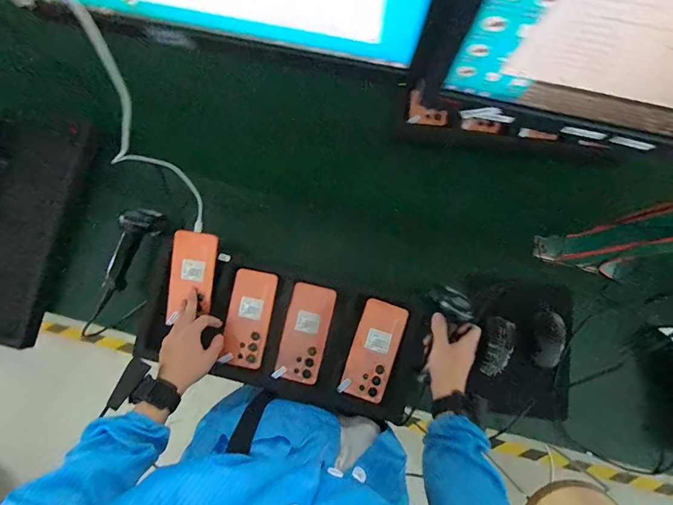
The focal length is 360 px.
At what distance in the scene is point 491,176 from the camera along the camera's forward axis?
0.780m

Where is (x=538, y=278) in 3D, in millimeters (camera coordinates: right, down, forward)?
(407, 54, 720)

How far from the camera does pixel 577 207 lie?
688 mm

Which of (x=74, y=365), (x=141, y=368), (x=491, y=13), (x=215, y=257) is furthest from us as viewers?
(x=74, y=365)

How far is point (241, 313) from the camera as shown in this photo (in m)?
0.657

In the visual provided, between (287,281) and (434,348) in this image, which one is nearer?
(434,348)

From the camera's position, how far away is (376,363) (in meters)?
0.640

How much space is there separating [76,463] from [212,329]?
0.854 ft

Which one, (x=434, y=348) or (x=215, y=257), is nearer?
(x=434, y=348)

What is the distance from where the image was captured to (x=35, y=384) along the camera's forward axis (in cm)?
186.4

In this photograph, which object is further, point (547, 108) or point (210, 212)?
point (210, 212)

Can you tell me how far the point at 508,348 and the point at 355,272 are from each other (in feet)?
1.098

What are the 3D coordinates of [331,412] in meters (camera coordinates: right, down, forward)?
(-0.009, 0.280, 0.623)

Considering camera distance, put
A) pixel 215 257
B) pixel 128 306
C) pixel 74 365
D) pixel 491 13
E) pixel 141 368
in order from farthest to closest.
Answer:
1. pixel 74 365
2. pixel 128 306
3. pixel 215 257
4. pixel 141 368
5. pixel 491 13

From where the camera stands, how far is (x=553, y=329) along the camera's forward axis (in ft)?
2.275

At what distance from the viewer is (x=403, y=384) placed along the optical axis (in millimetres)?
628

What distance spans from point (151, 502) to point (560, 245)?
0.761m

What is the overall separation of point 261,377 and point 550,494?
0.951 meters

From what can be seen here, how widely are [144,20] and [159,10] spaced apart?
21 millimetres

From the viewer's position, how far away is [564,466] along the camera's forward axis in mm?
1393

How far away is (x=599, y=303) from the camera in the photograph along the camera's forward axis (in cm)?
71.7

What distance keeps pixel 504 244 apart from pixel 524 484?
1.126 meters

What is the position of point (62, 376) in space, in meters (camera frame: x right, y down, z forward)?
(-1.495, 0.678, 1.944)
